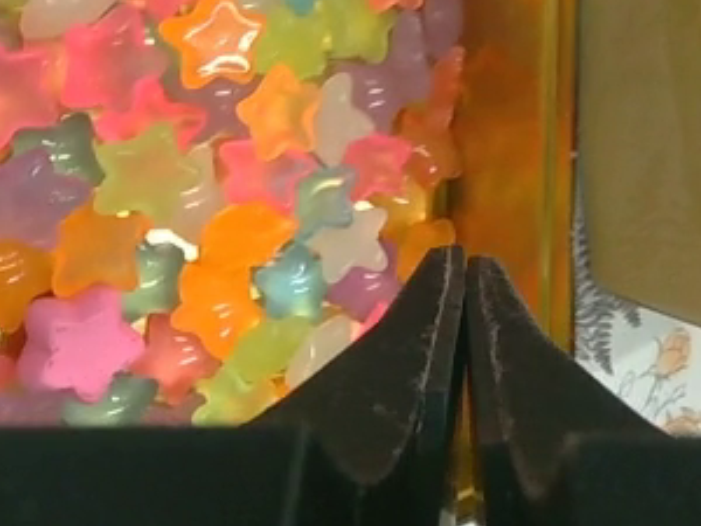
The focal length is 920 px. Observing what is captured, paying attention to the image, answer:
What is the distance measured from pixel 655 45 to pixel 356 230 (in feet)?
0.310

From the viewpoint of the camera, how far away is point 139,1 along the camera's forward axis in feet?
0.602

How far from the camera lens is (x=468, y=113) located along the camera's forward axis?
0.231 m

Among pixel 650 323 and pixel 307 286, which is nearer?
pixel 307 286

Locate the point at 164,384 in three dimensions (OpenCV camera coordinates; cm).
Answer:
(-3.9, 2.5, 20.6)

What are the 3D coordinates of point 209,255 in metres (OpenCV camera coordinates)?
(-0.030, -0.002, 0.206)

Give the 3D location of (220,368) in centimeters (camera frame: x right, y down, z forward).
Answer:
(-2.8, 2.3, 21.4)

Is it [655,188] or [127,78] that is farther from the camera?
[655,188]

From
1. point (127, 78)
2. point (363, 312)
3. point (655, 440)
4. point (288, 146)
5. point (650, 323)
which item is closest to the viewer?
point (655, 440)

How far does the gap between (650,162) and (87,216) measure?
0.150 meters

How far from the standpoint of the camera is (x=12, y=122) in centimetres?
17.7

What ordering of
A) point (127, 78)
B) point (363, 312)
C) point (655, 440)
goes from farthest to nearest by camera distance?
point (363, 312) > point (127, 78) > point (655, 440)

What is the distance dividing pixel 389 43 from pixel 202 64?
1.83 inches

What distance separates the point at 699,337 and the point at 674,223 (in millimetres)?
97

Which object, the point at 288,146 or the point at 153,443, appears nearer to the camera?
the point at 153,443

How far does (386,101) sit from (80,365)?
3.49 inches

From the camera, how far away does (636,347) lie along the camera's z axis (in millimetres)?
311

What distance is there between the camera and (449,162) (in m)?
0.233

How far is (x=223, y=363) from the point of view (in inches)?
8.41

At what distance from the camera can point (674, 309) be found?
0.264 meters

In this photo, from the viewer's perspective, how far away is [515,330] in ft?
0.348

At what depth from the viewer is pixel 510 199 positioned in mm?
223
